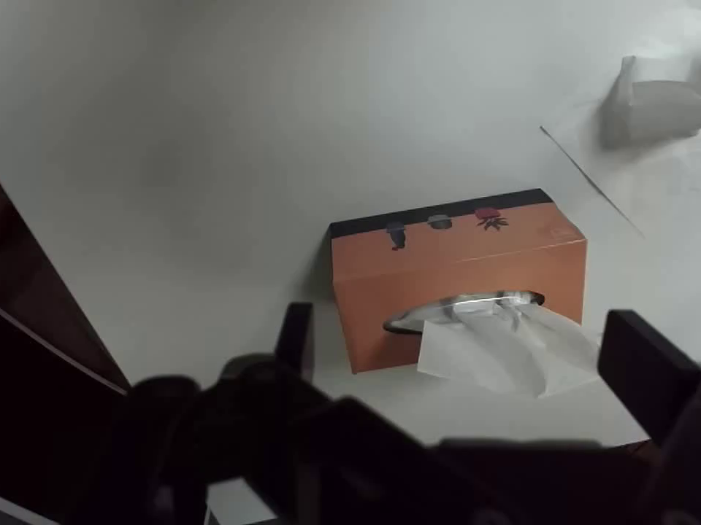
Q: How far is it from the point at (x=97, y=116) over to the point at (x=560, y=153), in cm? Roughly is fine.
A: Around 47 centimeters.
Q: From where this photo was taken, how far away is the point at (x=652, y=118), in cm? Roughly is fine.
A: Around 48 centimeters.
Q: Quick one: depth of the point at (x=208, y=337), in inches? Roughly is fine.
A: Around 26 inches.
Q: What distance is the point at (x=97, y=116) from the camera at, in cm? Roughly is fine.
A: Around 52 centimeters.
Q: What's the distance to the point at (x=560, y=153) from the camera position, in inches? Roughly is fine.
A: Around 22 inches.
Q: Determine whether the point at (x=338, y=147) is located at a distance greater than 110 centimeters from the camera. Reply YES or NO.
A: NO.
